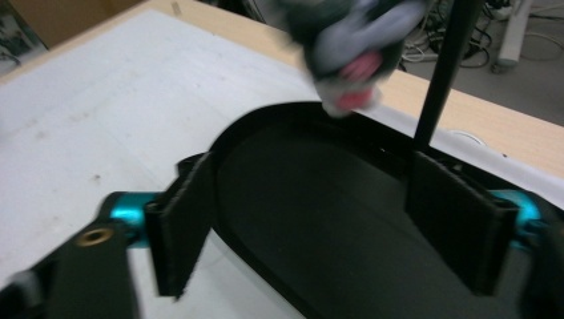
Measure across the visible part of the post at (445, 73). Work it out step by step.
Physical span: about 1.1 cm
Edges: (434, 69), (454, 76)
Apparent span = sqrt((454 - 434)^2 + (76 - 69)^2) = 21 px
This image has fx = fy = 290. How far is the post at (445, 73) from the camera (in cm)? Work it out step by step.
Distance from the camera = focal length * physical span / apparent span = 290 * 1.1 / 21 = 15.2 cm
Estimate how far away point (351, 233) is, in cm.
22.2
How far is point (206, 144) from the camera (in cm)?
30.2
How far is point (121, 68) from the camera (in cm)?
42.2
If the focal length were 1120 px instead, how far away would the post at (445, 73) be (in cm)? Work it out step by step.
Distance from the camera = focal length * physical span / apparent span = 1120 * 1.1 / 21 = 58.7 cm
